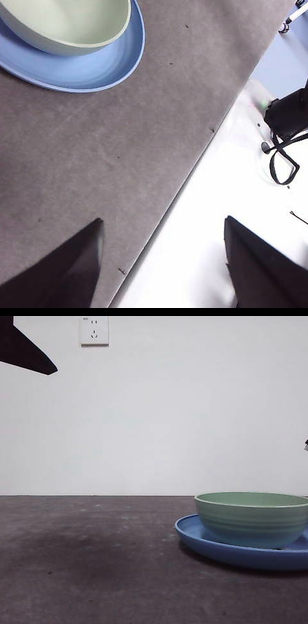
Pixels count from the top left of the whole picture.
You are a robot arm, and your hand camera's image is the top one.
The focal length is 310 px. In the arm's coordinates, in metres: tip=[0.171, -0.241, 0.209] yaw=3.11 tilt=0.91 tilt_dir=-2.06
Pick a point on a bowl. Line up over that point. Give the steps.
Bowl: pixel (64, 14)
Going straight down, the gripper lands at: (58, 264)
Gap right in the image ~ -0.032 m
Gap up in the image ~ 0.260 m
Image right, in the arm's axes = (cos(yaw), sin(yaw)) = (cos(3.11), sin(3.11)) = (-1.000, 0.032)
Image up, in the arm's axes = (-sin(yaw), cos(yaw)) = (-0.032, -1.000)
Move = gap right * image right + gap up * image up = -0.032 * (-1.000, 0.032) + 0.260 * (-0.032, -1.000) = (0.024, -0.261) m
Goal = tip + move = (0.171, -0.241) + (0.024, -0.261) = (0.195, -0.502) m
Length of the move = sqrt(0.024**2 + (-0.261)**2) = 0.262 m
Lined up before the move (within 0.02 m)? 0.262 >= 0.02, so no
